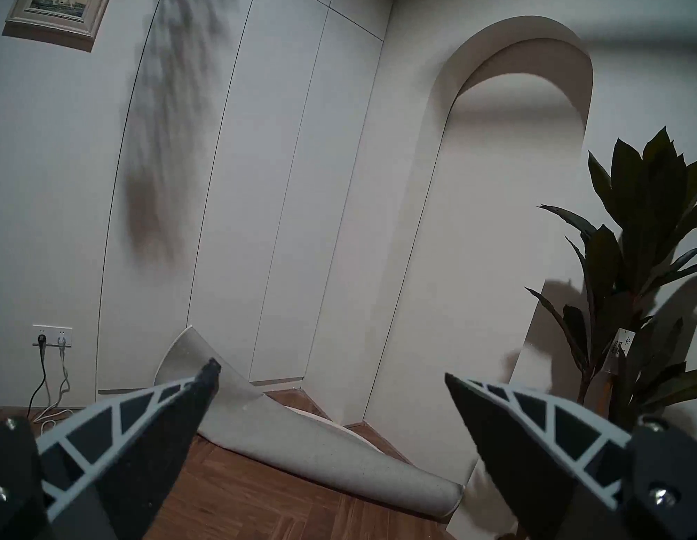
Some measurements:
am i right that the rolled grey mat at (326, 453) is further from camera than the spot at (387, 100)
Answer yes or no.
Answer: No.
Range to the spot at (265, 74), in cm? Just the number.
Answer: 157.4
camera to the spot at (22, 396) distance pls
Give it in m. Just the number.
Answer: 1.237
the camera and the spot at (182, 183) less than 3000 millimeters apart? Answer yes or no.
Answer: Yes.
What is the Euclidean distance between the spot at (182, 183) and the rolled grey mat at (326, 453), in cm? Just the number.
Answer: 135.5
